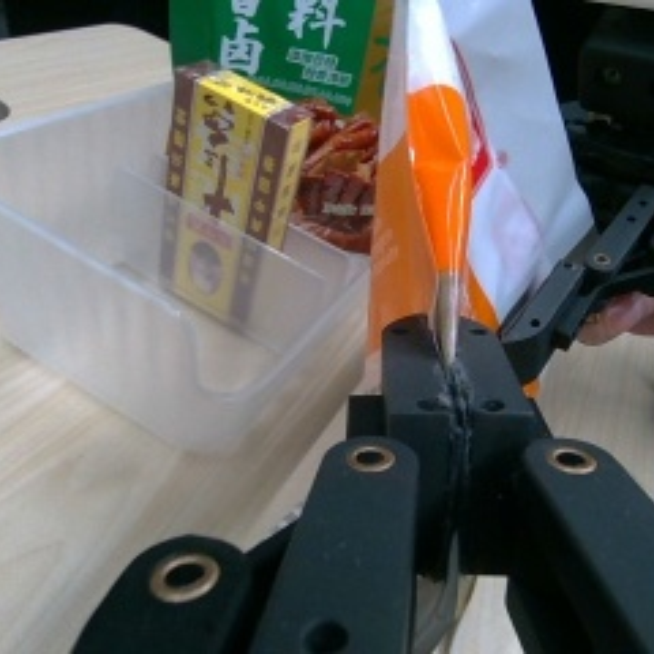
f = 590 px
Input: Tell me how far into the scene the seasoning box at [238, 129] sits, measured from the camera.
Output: About 25.8 cm
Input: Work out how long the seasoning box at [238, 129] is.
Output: About 12.1 cm
